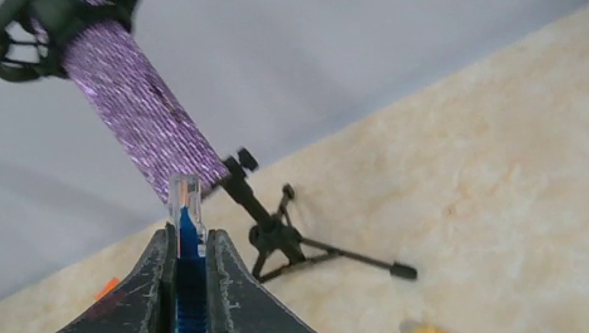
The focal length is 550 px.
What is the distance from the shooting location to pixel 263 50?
59.4 cm

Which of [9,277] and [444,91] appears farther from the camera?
[9,277]

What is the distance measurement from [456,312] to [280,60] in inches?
12.28

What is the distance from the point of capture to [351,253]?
0.499 metres

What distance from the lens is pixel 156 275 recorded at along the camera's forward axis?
0.340ft

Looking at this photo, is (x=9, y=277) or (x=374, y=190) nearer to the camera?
(x=374, y=190)

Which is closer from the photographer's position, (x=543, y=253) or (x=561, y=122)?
(x=543, y=253)

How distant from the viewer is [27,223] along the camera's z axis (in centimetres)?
69.6

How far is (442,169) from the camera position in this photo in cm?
55.3

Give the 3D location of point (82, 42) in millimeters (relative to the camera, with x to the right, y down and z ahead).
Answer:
(-108, -64, 265)

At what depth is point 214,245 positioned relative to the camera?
128mm

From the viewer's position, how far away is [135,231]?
724 millimetres

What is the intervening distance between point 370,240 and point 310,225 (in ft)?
0.242

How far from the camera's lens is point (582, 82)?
54.8cm

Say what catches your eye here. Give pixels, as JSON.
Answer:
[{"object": "blue plug", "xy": [185, 204]}]

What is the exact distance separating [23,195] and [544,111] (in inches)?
23.67

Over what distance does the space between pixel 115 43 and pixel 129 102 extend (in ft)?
0.106

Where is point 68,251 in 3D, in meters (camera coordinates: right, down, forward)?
(-0.323, 0.123, 0.739)
